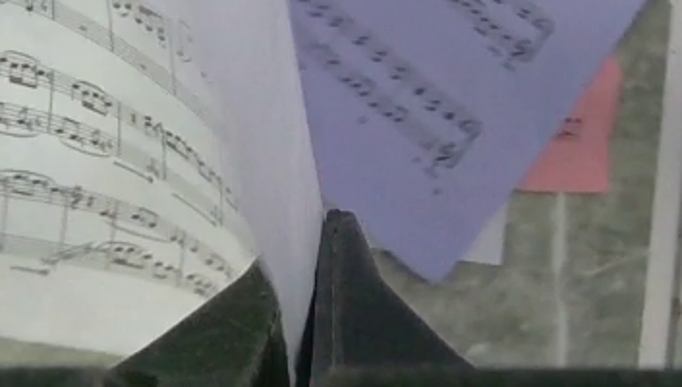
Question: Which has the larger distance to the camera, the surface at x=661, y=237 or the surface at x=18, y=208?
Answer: The surface at x=661, y=237.

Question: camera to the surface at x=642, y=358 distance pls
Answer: 330 mm.

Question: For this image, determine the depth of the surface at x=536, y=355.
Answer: 323 mm.

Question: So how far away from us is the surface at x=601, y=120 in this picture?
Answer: 330 mm.

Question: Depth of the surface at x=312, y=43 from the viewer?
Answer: 312 mm.

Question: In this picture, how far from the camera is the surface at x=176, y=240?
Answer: 292 mm.

